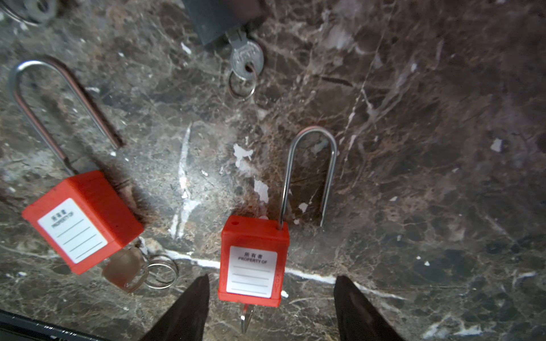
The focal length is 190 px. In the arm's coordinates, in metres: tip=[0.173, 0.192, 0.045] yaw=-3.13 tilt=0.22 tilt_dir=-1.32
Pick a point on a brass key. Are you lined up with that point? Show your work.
Brass key: at (125, 272)
Spot straight below the gripper: (269, 269)
Offset right in the picture ~ -0.091 m
Offset up in the picture ~ -0.014 m
Picture right, in the arm's axes = (cos(yaw), sin(yaw)) = (cos(-3.13), sin(-3.13)) = (-1.000, -0.012)
Picture up, in the arm's axes = (-sin(yaw), cos(yaw)) = (0.012, -1.000)
Move = offset right * picture right + offset up * picture up = -0.091 * (-1.000, -0.012) + (-0.014) * (0.012, -1.000) = (0.091, 0.015) m
Goal = tip + move = (0.173, 0.192) + (0.091, 0.015) = (0.264, 0.207) m
Length of the move = sqrt(0.091**2 + 0.015**2) = 0.092 m
Lined up (within 0.02 m)? 0.092 >= 0.02, so no
